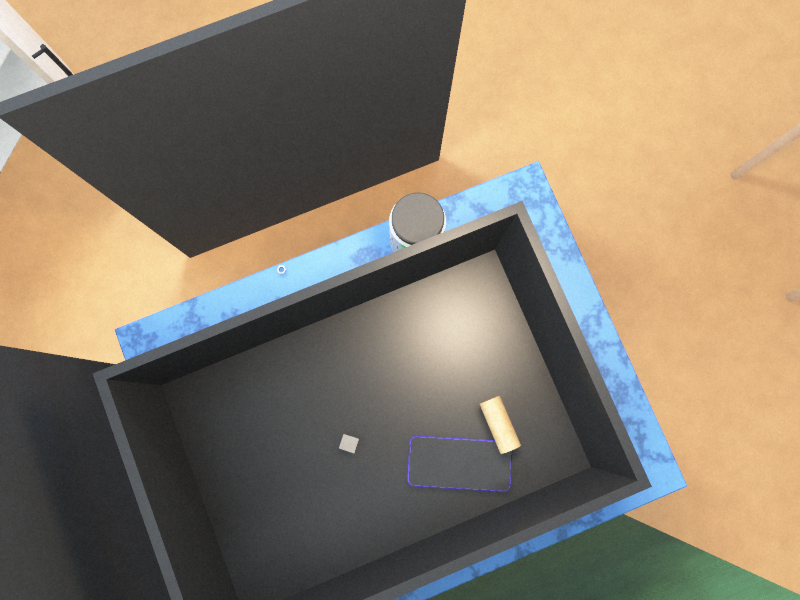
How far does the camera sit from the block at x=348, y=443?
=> 110.4 centimeters
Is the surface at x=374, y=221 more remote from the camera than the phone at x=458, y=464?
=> yes
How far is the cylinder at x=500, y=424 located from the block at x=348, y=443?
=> 23.4 centimeters
